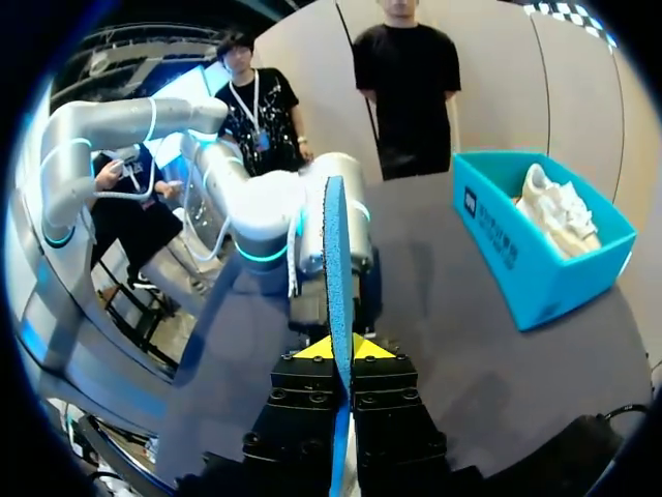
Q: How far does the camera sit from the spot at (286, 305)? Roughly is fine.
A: 16 inches
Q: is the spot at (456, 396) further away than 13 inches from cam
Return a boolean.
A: false
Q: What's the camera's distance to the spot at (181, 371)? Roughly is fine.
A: 12 inches
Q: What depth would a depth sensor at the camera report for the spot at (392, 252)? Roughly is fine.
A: 17 inches
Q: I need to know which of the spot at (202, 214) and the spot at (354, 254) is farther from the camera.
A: the spot at (202, 214)
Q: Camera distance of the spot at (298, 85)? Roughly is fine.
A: 47 inches
